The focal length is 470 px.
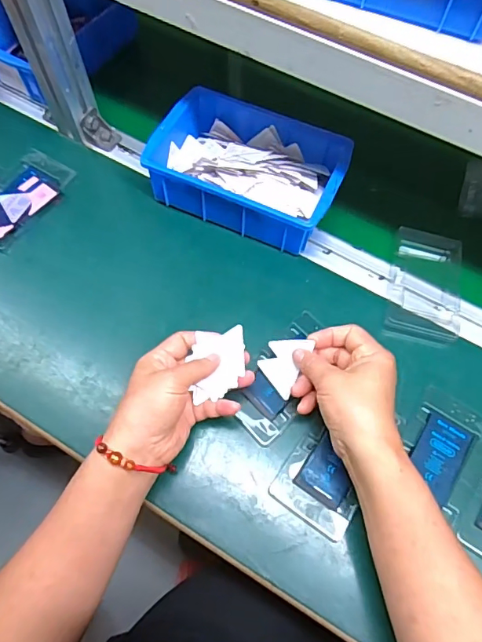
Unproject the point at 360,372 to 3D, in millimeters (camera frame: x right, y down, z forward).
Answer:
(97, 42, 382)

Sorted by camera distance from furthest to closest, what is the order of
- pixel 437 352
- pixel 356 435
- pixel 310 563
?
pixel 437 352
pixel 310 563
pixel 356 435

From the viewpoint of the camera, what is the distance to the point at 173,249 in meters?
0.530

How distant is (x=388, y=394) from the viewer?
37.9 cm

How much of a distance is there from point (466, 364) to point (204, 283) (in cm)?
28.1

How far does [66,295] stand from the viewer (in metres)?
0.503

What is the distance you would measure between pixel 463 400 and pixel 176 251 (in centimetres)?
33.4

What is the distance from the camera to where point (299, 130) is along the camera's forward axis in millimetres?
539

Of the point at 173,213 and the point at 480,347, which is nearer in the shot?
the point at 480,347

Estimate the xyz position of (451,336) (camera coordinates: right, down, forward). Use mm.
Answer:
(214, 16, 479)

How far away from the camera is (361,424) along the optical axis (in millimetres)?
360

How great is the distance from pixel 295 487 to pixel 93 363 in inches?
9.05

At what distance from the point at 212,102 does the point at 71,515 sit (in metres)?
0.459

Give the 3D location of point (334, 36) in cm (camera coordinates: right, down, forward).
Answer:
(6.9, -21.1, 34.9)

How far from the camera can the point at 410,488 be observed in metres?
0.343

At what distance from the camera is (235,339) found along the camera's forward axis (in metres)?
0.422

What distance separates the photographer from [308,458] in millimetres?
428

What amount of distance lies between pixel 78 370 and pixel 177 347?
11.7 cm

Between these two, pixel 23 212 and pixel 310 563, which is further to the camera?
pixel 23 212

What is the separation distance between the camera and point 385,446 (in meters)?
0.354

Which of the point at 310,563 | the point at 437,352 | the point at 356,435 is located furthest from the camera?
the point at 437,352

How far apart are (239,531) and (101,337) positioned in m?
0.232
